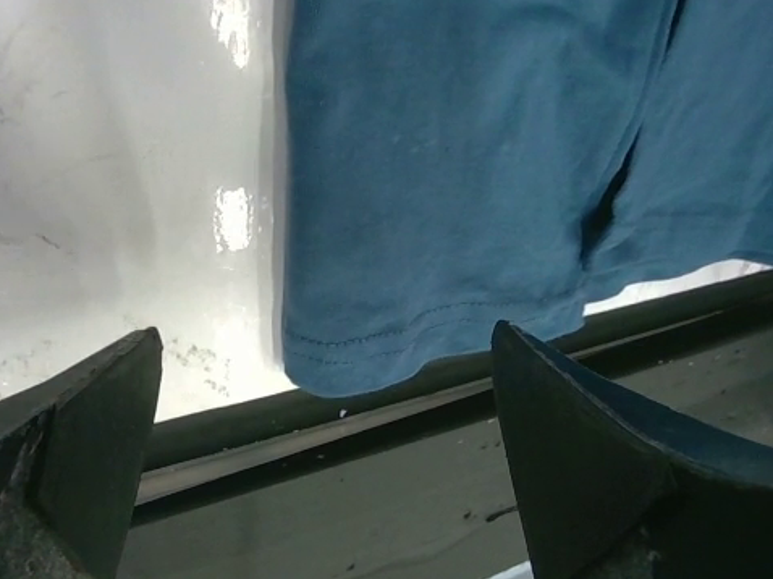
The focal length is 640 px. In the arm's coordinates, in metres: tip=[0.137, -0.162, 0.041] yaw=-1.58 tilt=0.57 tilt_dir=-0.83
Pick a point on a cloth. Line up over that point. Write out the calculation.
Cloth: at (494, 50)
Where the gripper would land: (275, 283)
Offset right in the image ≈ 0.062 m
Offset up in the image ≈ 0.058 m
Image right, in the arm's axes = (cos(yaw), sin(yaw)) = (cos(-1.58), sin(-1.58)) = (-0.009, -1.000)
Image up, in the arm's axes = (-sin(yaw), cos(yaw)) = (1.000, -0.009)
Move = offset right · image right + offset up · image up = 0.062 · (-0.009, -1.000) + 0.058 · (1.000, -0.009) = (0.057, -0.063) m
Target = tip + move = (0.137, -0.162) + (0.057, -0.063) = (0.194, -0.225) m
Length of the move = √(0.057² + (-0.063)²) = 0.085 m
Lined up before the move (within 0.02 m)? 0.085 ≥ 0.02, so no
